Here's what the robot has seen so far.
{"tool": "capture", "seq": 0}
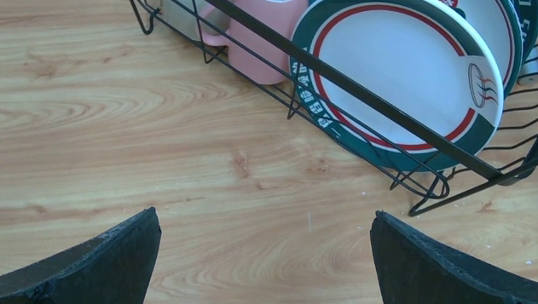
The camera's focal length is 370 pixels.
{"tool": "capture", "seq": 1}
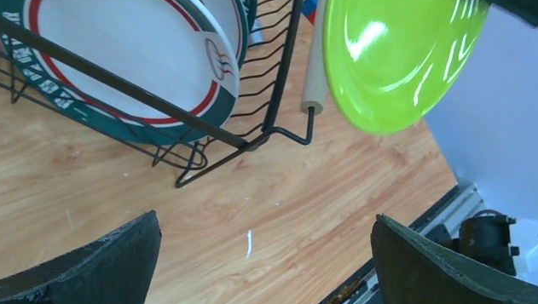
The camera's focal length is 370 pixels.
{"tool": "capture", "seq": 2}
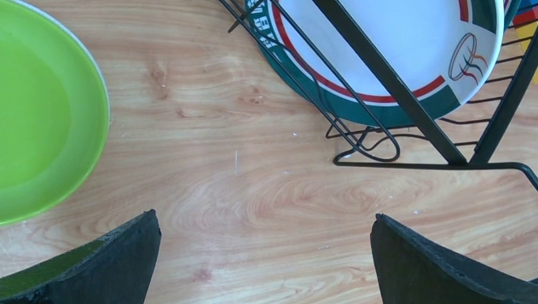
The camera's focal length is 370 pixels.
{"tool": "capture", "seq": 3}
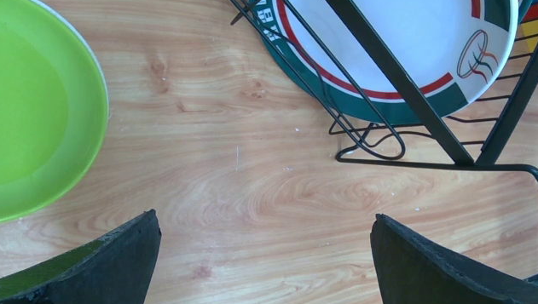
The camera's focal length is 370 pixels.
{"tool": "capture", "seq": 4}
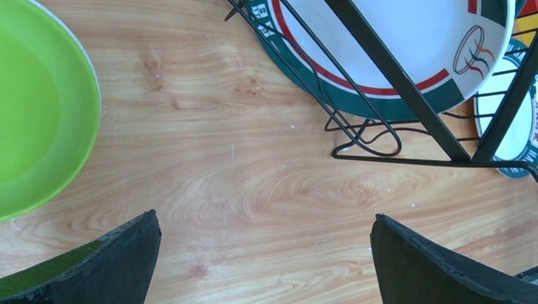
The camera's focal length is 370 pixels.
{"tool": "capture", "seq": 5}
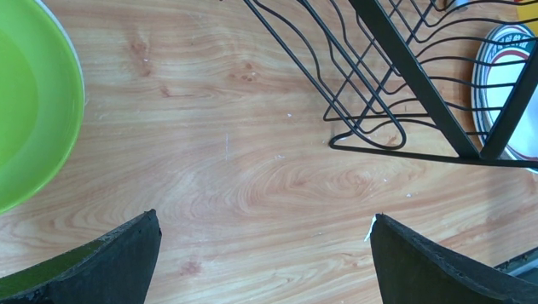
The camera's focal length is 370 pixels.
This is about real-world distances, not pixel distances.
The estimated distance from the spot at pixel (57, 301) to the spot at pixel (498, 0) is 65.0 cm.
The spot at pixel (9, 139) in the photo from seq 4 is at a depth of 24.3 cm.
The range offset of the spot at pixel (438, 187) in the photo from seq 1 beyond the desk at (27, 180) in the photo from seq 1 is 41.0 cm.
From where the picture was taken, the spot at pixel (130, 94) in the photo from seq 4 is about 29.1 cm away.
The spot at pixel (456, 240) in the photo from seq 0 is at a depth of 39.5 cm.
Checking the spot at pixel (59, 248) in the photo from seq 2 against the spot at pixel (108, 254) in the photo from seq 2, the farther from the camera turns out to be the spot at pixel (59, 248) in the photo from seq 2.
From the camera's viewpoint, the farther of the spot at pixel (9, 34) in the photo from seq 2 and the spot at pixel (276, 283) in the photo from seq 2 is the spot at pixel (276, 283) in the photo from seq 2.
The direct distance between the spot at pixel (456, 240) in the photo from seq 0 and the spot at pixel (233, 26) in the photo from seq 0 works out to 33.0 cm.
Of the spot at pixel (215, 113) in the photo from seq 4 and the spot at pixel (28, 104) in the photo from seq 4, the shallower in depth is the spot at pixel (28, 104) in the photo from seq 4.
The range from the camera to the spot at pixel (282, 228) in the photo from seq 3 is 35.1 cm.
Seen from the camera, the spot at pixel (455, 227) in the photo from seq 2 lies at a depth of 48.2 cm.
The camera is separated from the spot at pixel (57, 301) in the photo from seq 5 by 7.4 cm.
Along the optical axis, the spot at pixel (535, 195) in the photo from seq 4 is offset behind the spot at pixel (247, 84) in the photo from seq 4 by 24.8 cm.
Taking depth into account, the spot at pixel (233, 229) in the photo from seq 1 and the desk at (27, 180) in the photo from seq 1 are 21.4 cm apart.
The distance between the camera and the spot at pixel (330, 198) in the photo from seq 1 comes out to 54.8 cm.
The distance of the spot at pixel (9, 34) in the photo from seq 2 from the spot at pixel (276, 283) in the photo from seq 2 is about 29.4 cm.
